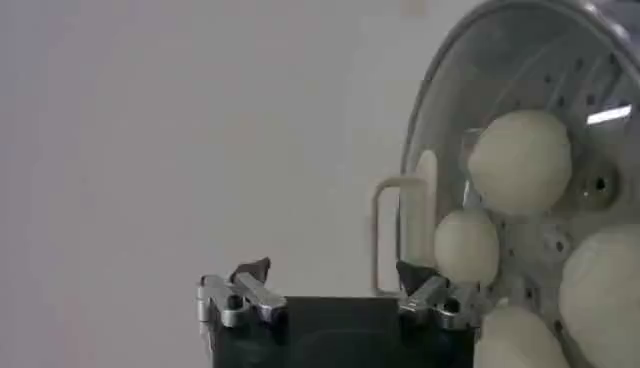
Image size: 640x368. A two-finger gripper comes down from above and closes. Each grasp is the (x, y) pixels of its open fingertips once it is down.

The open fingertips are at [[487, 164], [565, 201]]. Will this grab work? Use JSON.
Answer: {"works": true}

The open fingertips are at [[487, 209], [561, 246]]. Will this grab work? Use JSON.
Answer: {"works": false, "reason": "slips"}

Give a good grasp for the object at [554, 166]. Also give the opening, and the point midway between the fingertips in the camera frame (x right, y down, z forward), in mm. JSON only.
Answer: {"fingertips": [[507, 220], [519, 103]], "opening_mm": 89, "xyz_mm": [148, -19, 252]}

